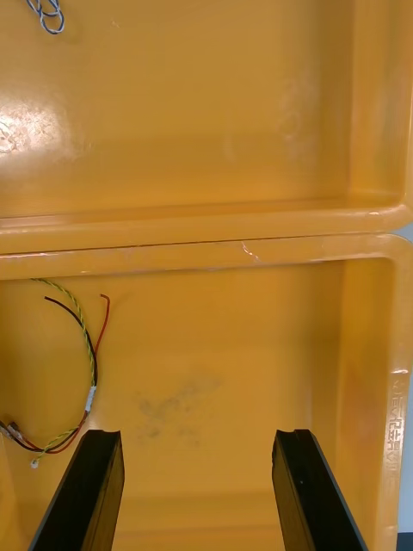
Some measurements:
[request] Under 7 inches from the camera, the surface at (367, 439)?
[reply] no
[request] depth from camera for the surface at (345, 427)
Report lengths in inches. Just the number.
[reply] 11.4
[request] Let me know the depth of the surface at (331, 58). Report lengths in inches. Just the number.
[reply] 9.3
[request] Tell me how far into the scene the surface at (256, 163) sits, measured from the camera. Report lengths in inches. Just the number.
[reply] 9.8
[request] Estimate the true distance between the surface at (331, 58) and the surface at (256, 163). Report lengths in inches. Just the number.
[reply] 3.4
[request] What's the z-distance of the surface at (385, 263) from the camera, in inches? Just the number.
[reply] 8.3
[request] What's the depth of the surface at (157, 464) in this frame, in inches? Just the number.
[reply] 12.1
